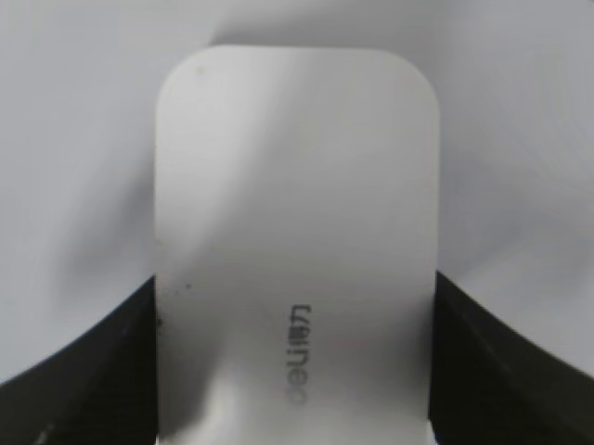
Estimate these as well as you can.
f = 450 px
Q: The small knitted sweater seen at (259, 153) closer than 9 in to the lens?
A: I'd need a view that shows the small knitted sweater, and this one doesn't.
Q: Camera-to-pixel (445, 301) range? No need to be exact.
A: About 4 in.
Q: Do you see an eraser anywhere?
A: Yes.
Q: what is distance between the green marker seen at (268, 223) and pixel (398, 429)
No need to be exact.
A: I can't spot any green marker.
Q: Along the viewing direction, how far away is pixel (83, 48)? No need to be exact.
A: About 5 in.
